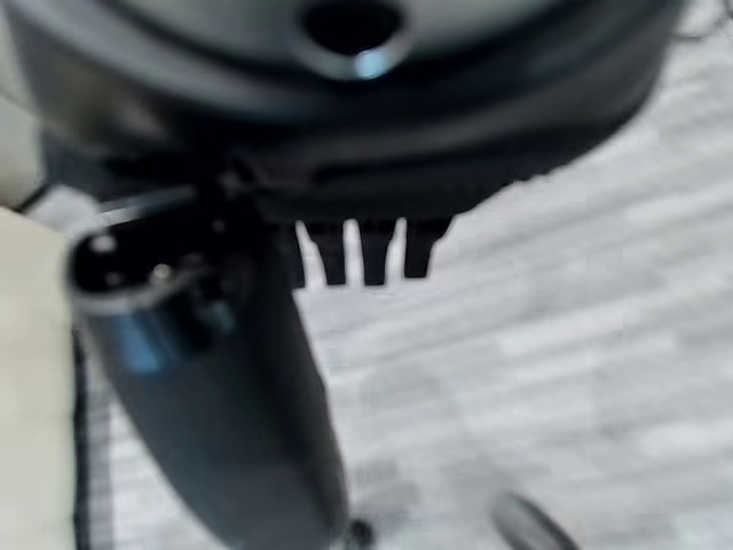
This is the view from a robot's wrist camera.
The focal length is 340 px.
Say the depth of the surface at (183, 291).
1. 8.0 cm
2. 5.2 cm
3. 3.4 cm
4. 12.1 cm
2
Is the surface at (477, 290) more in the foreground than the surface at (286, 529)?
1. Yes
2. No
2
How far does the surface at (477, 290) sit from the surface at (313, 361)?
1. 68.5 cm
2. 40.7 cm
1
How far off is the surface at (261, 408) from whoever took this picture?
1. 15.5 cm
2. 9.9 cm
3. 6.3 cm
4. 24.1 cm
3
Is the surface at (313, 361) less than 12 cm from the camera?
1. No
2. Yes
2
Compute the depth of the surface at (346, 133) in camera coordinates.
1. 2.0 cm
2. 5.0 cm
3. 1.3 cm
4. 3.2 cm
2
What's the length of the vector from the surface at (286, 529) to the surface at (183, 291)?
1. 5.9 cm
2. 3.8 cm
1
